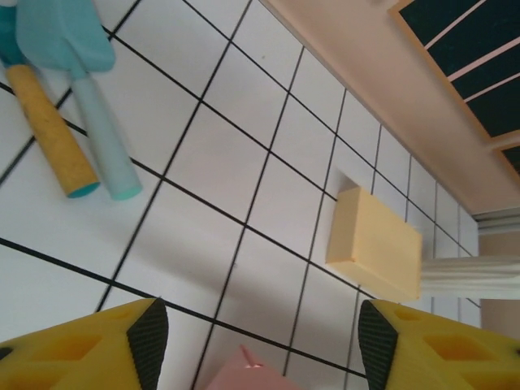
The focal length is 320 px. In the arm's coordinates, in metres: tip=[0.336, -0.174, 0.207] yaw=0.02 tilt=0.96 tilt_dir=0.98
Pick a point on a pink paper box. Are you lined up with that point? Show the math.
Pink paper box: pixel (242, 373)
Where the gripper would land if it went straight down: (94, 297)
Offset right in the image ~ 0.129 m
Offset up in the image ~ -0.067 m
Image right, in the arm's axes = (cos(yaw), sin(yaw)) = (cos(0.02), sin(0.02)) = (1.000, 0.020)
Image up, in the arm's axes = (-sin(yaw), cos(yaw)) = (-0.020, 1.000)
Move = offset right * image right + offset up * image up = 0.129 * (1.000, 0.020) + (-0.067) * (-0.020, 1.000) = (0.130, -0.064) m
New position = tip + move = (0.336, -0.174) + (0.130, -0.064) = (0.466, -0.238) m
Distance to move = sqrt(0.130**2 + (-0.064)**2) = 0.145 m
Lined up (within 0.02 m)? 0.145 >= 0.02, so no
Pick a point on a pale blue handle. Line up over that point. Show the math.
Pale blue handle: pixel (119, 178)
Where the gripper would land if it went straight down: (94, 297)
Offset right in the image ~ 0.000 m
Offset up in the image ~ 0.089 m
Image right, in the arm's axes = (cos(yaw), sin(yaw)) = (cos(0.02), sin(0.02)) = (1.000, 0.020)
Image up, in the arm's axes = (-sin(yaw), cos(yaw)) = (-0.020, 1.000)
Move = offset right * image right + offset up * image up = 0.000 * (1.000, 0.020) + 0.089 * (-0.020, 1.000) = (-0.002, 0.089) m
New position = tip + move = (0.336, -0.174) + (-0.002, 0.089) = (0.334, -0.085) m
Distance to move = sqrt((-0.002)**2 + 0.089**2) = 0.089 m
Lined up before moving (within 0.02 m)? 0.089 >= 0.02, so no
